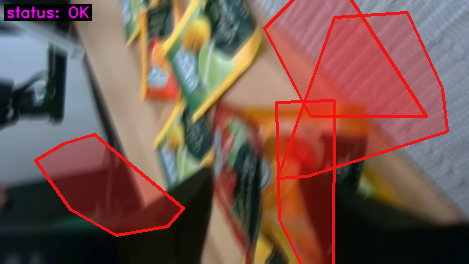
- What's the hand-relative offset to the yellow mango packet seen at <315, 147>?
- 2.4 cm right, then 1.3 cm up, then 0.1 cm forward
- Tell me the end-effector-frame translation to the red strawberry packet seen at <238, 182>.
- 1.1 cm left, then 0.9 cm down, then 0.7 cm forward
